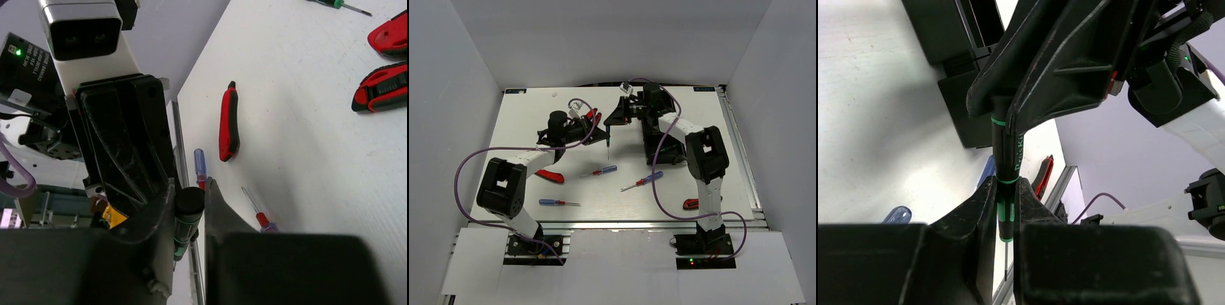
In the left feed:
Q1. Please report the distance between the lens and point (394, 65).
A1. around 0.220 m

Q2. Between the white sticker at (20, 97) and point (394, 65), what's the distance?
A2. around 0.334 m

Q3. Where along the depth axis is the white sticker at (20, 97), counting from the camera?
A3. around 0.217 m

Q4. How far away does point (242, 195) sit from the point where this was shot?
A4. around 0.395 m

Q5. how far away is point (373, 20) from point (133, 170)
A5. around 0.286 m

